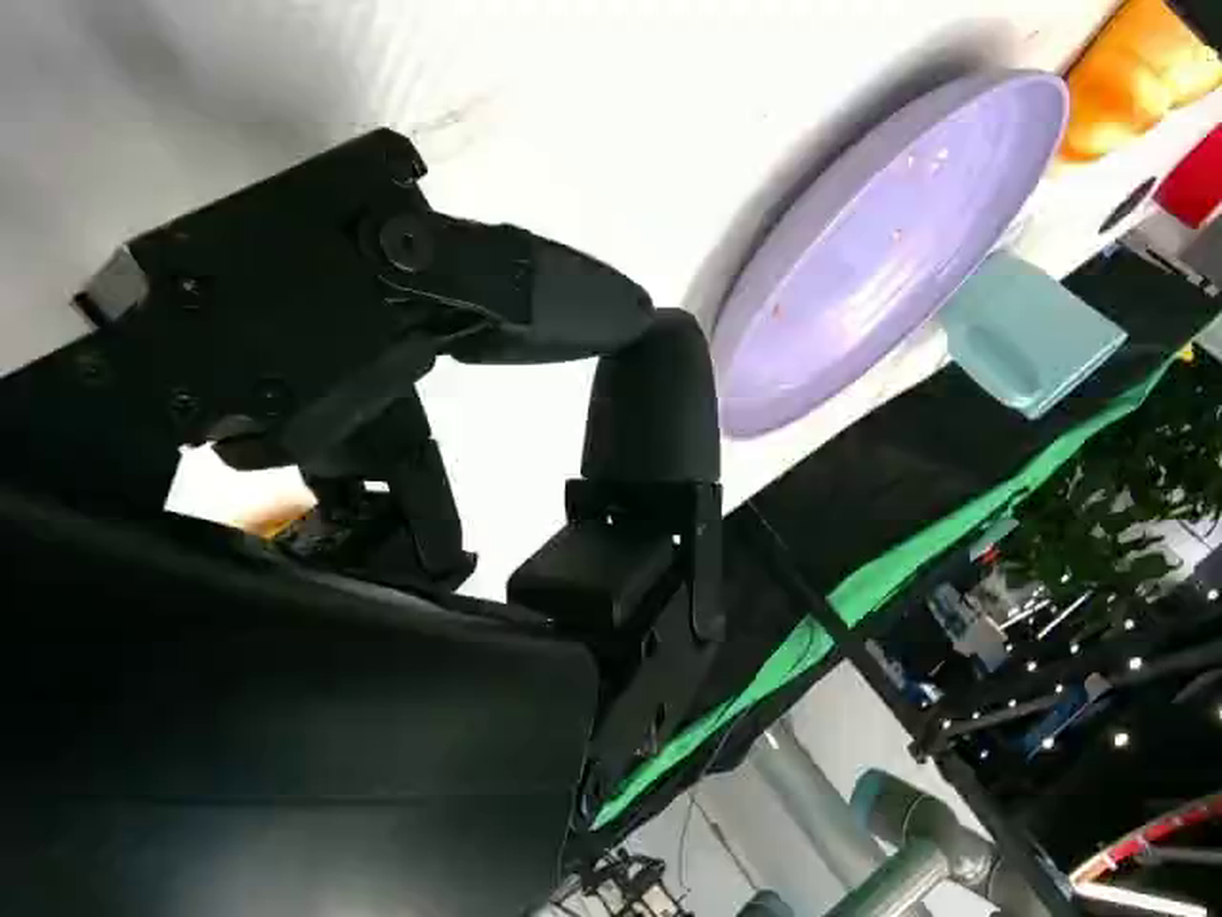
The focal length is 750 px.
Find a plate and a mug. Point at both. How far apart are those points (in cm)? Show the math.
Plate: at (898, 251), depth ≈ 36.5 cm
Mug: at (1032, 335), depth ≈ 47.6 cm
Gap in the image plane ≈ 13.1 cm
Depth gap = 47.6 − 36.5 = 11.1 cm
Total distance = √(gap in the image plane² + depth gap²) = √(13.1² + 11.1²) = 17.2 cm
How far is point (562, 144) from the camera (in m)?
0.186
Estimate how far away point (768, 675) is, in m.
0.941
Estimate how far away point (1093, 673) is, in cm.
480.8
